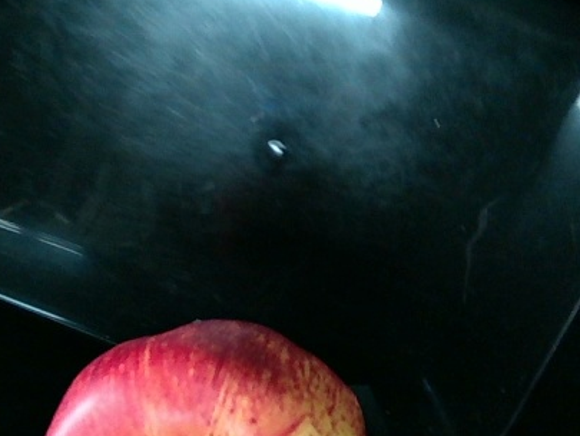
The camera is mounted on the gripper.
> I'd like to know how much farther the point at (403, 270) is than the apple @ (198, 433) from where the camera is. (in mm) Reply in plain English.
Approximately 140 millimeters.
